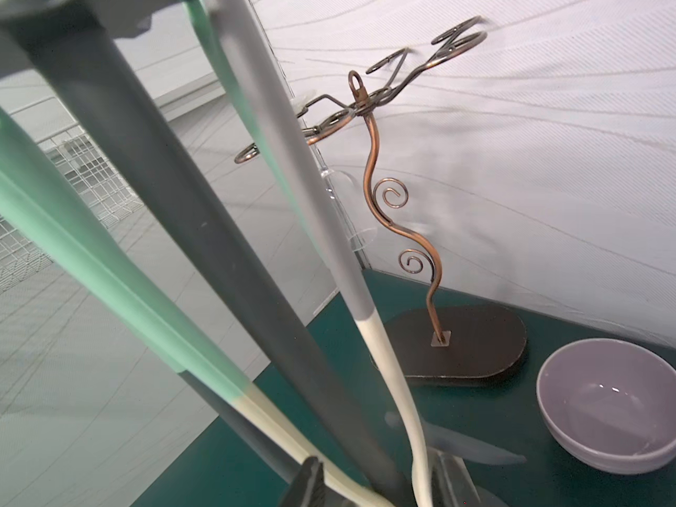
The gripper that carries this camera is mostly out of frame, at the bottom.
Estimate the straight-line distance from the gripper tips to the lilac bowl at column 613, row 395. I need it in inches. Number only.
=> 14.2
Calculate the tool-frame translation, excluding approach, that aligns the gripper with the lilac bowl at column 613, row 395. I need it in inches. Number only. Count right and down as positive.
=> 9.5, 6.8
